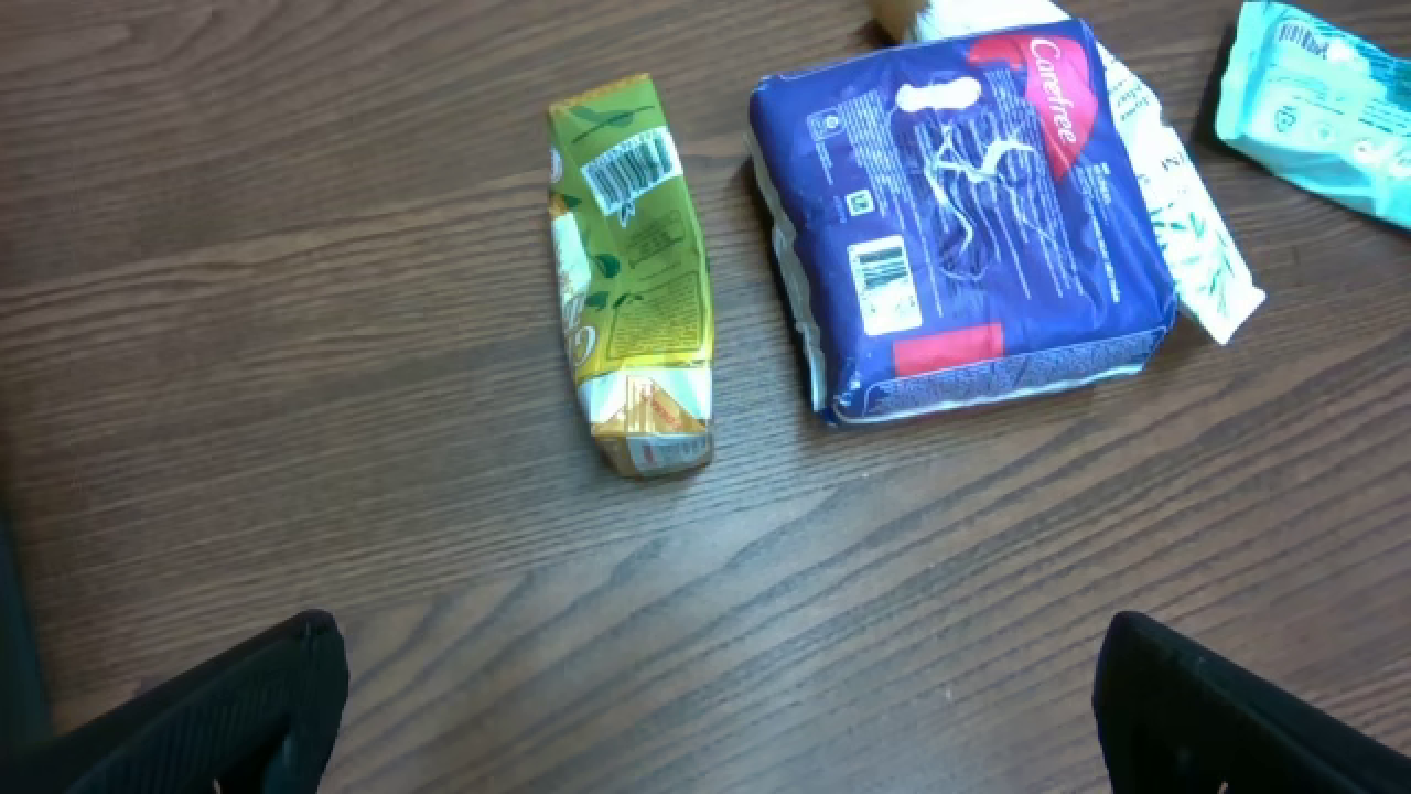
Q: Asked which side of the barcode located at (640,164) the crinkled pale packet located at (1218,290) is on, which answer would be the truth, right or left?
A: right
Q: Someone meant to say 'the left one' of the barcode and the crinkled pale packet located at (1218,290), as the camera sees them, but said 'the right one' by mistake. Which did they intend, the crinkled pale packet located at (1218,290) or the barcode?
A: the barcode
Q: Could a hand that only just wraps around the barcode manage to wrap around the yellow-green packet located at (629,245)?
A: no
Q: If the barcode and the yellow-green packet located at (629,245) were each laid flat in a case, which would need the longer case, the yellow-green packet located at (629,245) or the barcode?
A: the yellow-green packet
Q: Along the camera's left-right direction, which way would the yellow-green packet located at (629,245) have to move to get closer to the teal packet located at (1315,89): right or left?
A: right
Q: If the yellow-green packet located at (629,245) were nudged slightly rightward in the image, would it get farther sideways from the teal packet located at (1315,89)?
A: no
